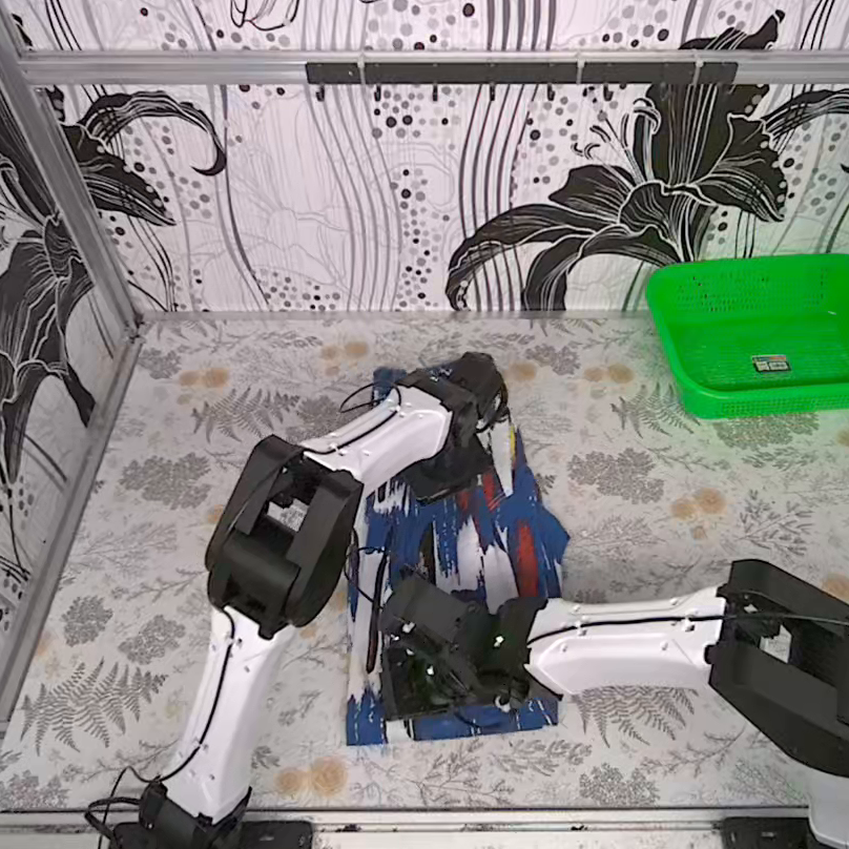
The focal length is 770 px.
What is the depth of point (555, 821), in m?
0.78
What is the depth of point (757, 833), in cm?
77.0
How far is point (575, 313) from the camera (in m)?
1.28
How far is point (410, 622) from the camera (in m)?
0.67
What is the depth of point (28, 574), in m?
1.01
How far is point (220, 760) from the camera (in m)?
0.62
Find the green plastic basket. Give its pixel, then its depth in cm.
(734, 344), 118.5 cm
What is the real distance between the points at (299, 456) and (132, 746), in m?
0.46
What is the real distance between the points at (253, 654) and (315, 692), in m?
0.29
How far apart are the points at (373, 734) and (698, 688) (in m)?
0.42
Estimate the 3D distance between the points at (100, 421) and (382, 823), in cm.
71.8
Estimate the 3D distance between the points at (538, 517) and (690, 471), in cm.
23.6
